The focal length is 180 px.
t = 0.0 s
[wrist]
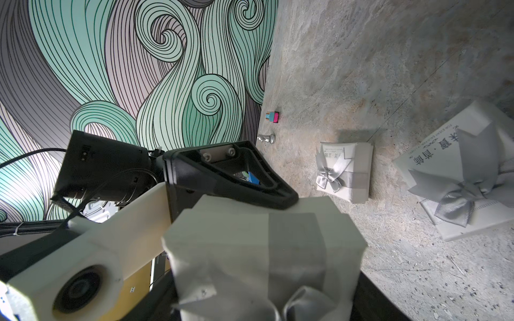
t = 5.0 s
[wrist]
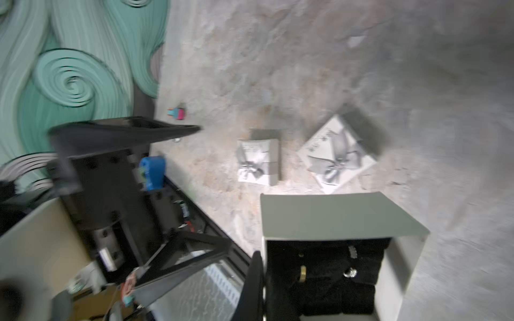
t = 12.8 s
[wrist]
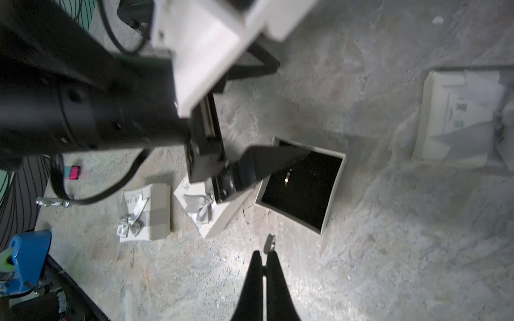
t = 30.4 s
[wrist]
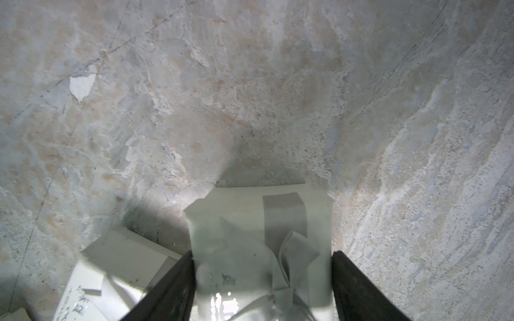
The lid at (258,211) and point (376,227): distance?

12 centimeters

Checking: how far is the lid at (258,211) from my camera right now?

9 centimeters

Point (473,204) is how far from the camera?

15 centimeters

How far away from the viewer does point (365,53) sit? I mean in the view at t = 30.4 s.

13 centimeters

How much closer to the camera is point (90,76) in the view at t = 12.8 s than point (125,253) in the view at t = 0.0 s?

3 centimeters

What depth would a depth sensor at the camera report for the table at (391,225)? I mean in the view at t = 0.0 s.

22 centimeters

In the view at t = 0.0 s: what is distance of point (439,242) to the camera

18 centimeters

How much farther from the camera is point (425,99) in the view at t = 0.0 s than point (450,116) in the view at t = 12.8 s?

4 centimeters

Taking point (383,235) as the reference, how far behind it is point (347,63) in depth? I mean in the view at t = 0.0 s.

6 centimeters

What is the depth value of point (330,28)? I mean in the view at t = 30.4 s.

13 centimeters

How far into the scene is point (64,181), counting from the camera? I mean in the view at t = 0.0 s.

14 centimeters

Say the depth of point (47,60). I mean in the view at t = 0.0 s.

50 centimeters

